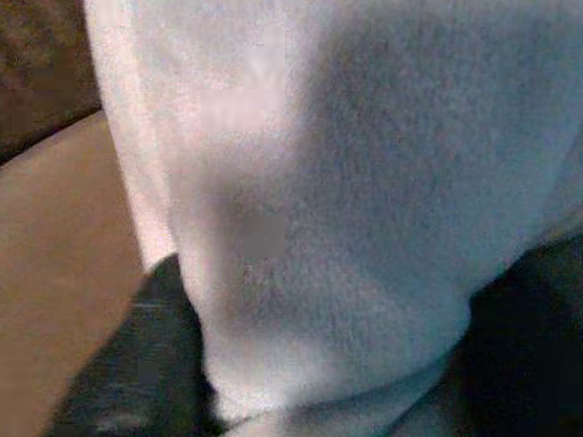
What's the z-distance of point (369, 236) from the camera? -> Around 6.2 centimeters.
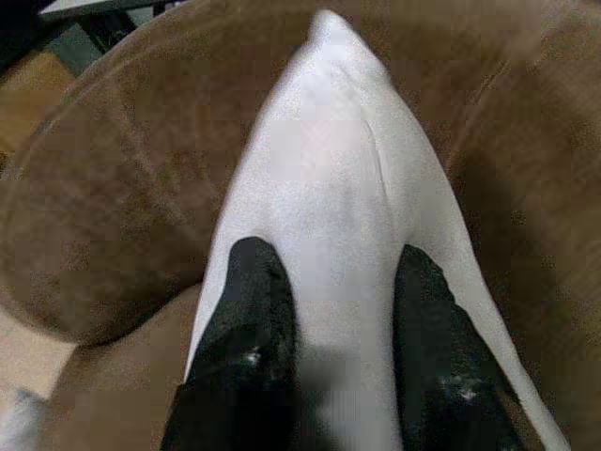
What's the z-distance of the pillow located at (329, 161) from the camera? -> Around 8.2 centimeters.
